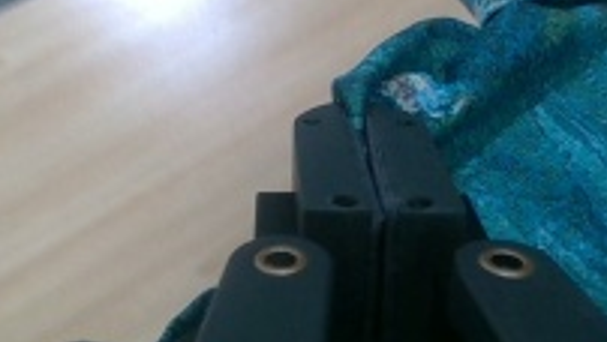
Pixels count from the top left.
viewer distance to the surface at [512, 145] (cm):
10.4
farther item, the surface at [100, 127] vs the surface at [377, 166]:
surface at [100, 127]
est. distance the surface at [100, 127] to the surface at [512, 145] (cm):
23.2
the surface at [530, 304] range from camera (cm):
6.6
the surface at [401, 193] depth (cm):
8.3
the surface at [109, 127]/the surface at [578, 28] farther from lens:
surface at [109, 127]
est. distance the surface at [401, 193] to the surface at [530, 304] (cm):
2.2
